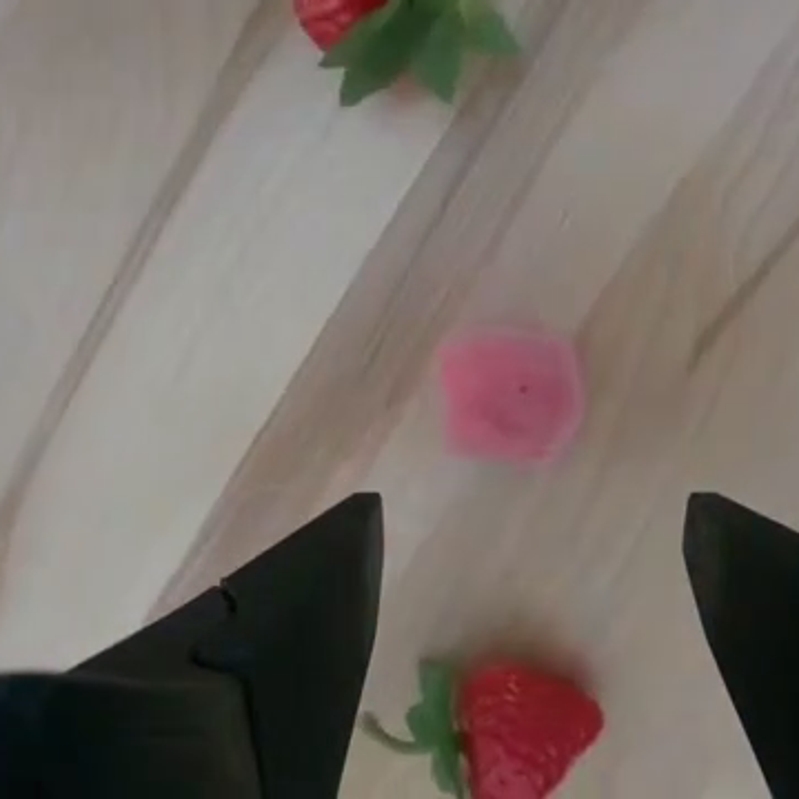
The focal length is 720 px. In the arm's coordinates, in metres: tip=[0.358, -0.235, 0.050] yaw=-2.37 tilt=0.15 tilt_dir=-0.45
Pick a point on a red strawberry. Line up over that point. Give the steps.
Red strawberry: pixel (513, 729)
Going straight down, the gripper lands at: (532, 444)
Offset right in the image ≈ -0.004 m
Offset up in the image ≈ -0.057 m
Image right, in the arm's axes = (cos(yaw), sin(yaw)) = (cos(-2.37), sin(-2.37)) = (-0.717, -0.697)
Image up, in the arm's axes = (-sin(yaw), cos(yaw)) = (0.697, -0.717)
Move = offset right · image right + offset up · image up = -0.004 · (-0.717, -0.697) + (-0.057) · (0.697, -0.717) = (-0.037, 0.044) m
Target = tip + move = (0.358, -0.235) + (-0.037, 0.044) = (0.321, -0.191) m
Length of the move = √((-0.037)² + 0.044²) = 0.057 m
Already lined up (within 0.02 m)? 0.057 ≥ 0.02, so no
